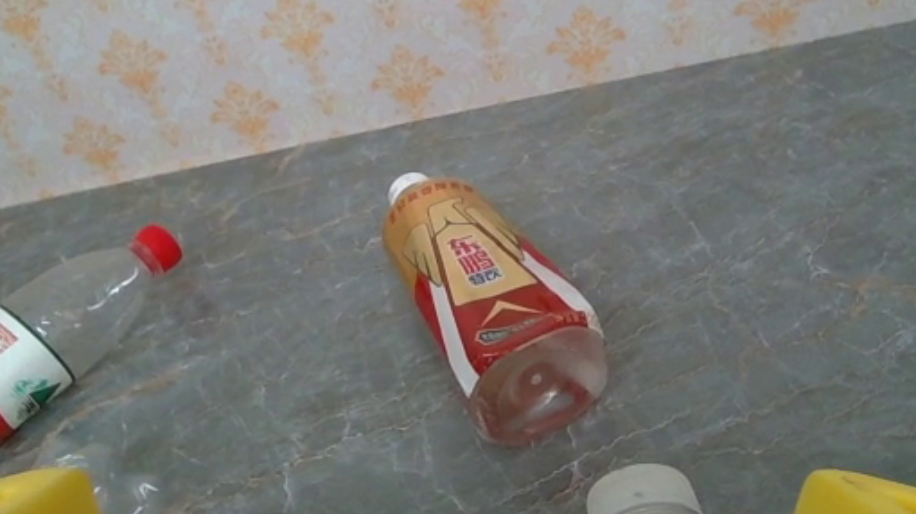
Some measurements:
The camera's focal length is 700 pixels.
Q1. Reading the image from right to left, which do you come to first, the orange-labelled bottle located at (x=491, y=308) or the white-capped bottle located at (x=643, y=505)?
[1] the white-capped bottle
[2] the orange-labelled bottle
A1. 1

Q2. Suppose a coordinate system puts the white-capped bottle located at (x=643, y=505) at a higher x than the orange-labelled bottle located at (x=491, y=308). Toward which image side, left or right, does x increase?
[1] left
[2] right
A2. 2

